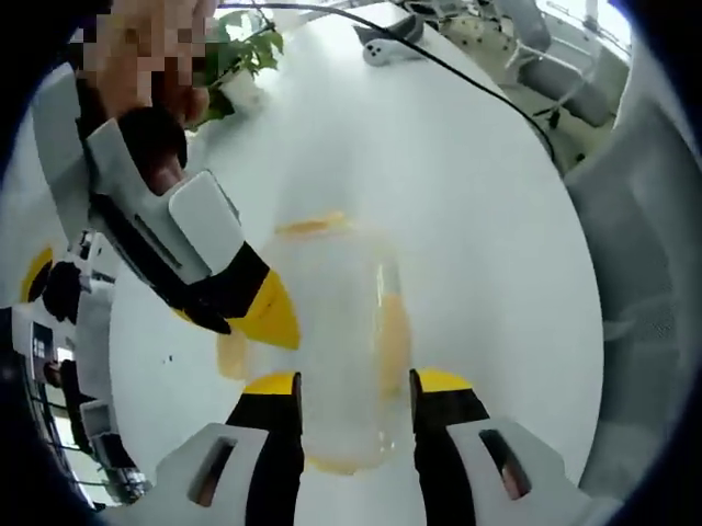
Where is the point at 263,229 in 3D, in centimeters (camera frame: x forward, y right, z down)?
(28.1, -11.9, -4.5)

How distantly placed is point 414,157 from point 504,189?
110 millimetres

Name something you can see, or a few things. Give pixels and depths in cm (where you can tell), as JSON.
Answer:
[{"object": "black cable", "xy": [461, 75]}, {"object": "round white table", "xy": [472, 186], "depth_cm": 21.5}, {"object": "potted green plant", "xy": [244, 55]}]

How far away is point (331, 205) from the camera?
0.849 feet

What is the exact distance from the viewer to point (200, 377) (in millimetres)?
247

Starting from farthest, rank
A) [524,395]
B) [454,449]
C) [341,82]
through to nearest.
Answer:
[341,82] → [524,395] → [454,449]

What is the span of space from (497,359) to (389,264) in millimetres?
133

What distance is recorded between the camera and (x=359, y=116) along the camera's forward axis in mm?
300

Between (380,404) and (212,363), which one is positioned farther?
(212,363)

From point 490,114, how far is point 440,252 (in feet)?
0.753

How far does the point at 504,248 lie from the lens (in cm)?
18.7

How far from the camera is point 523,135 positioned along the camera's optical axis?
21.1 centimetres

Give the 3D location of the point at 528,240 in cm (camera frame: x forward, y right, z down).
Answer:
(18.0, 16.6, -2.3)

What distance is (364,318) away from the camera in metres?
0.208

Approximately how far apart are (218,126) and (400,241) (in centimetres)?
61.4

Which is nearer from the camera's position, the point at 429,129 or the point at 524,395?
the point at 524,395

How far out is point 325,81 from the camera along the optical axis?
1.235 feet

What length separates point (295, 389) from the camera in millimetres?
84
